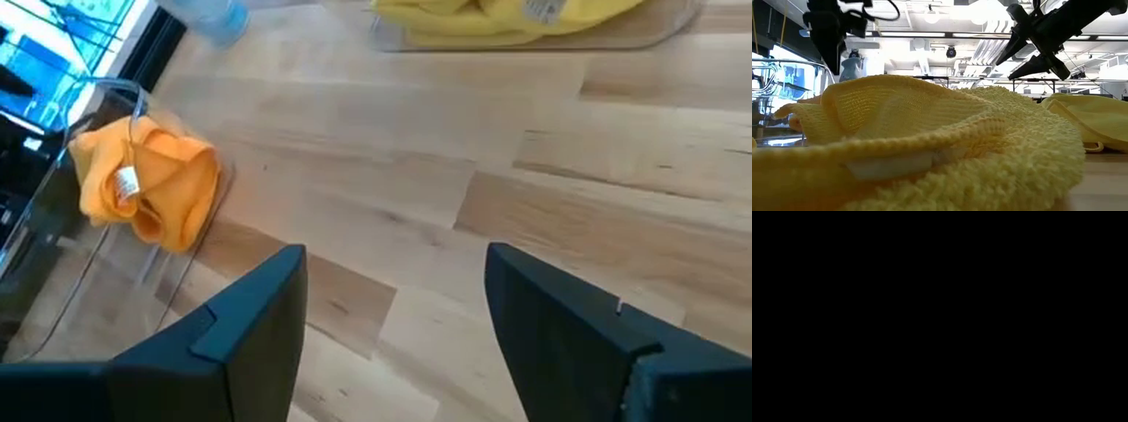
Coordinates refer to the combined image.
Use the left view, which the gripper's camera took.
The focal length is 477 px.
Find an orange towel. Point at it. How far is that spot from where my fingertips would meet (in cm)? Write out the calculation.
Where the fingertips would meet: pixel (403, 264), depth ≈ 10.9 cm
Orange towel: pixel (151, 183), depth ≈ 36.3 cm
Ahead = object depth - fingertip depth = 36.3 - 10.9 = 25.4 cm
Right of the fingertips ≈ -16.8 cm
Down from the fingertips ≈ -1.9 cm
Distance = sqrt(ahead^2 + right^2 + down^2) = sqrt(25.4^2 + (-16.8)^2 + (-1.9)^2) = 30.5 cm
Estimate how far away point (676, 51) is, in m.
0.248
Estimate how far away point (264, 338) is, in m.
0.071
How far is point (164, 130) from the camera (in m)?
0.396
